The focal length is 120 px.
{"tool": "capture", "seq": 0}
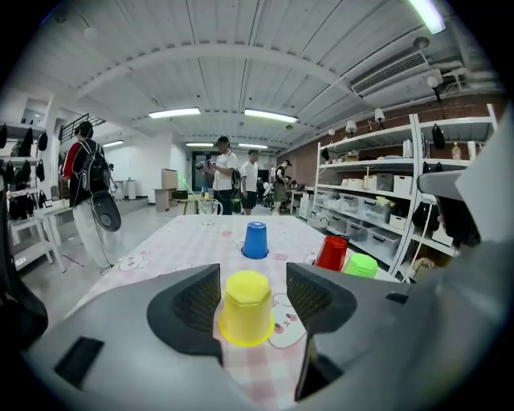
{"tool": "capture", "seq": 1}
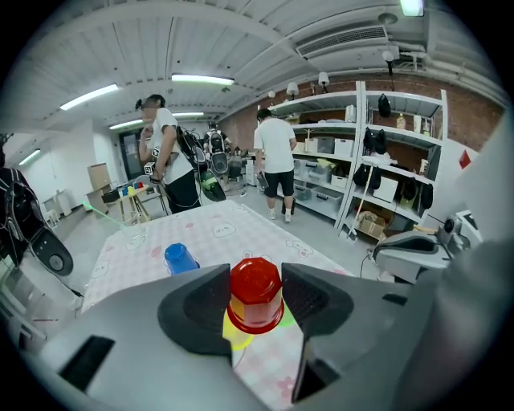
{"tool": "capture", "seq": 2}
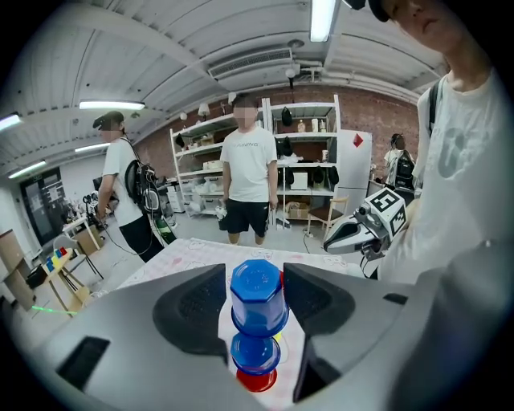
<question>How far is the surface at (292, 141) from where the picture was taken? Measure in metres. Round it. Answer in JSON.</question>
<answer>{"result_m": 2.0}</answer>
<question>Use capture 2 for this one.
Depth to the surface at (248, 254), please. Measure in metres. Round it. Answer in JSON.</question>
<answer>{"result_m": 0.5}</answer>
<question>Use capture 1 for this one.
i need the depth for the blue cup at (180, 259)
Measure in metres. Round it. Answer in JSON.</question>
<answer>{"result_m": 0.2}</answer>
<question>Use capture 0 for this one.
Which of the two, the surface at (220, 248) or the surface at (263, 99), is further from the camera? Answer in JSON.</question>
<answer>{"result": "surface at (263, 99)"}</answer>
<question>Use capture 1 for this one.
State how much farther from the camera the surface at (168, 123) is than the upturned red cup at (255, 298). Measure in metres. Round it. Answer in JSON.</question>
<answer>{"result_m": 0.6}</answer>
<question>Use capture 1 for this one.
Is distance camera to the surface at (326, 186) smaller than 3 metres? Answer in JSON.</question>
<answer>{"result": true}</answer>
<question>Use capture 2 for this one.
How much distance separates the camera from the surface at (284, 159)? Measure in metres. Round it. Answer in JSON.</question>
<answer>{"result_m": 1.7}</answer>
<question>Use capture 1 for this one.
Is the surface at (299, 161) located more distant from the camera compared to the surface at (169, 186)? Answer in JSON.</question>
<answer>{"result": true}</answer>
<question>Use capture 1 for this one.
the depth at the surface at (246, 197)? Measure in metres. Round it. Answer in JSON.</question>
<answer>{"result_m": 2.8}</answer>
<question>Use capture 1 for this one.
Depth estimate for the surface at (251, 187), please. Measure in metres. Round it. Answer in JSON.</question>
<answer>{"result_m": 3.4}</answer>
